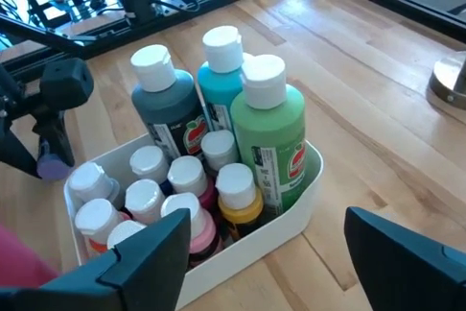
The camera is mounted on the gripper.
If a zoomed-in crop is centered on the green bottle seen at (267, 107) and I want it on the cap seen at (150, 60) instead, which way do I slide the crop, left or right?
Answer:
Left
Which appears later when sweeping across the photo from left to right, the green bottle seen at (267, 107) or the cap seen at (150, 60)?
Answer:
The green bottle
